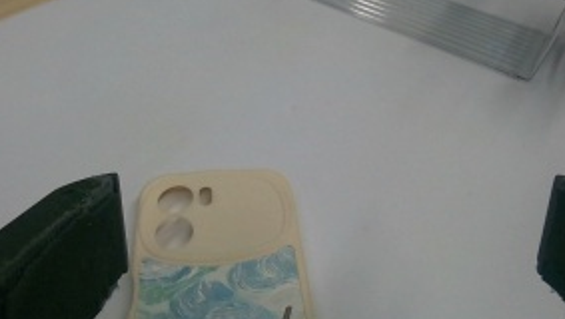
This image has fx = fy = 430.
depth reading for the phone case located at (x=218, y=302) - 193 mm
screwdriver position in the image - not visible
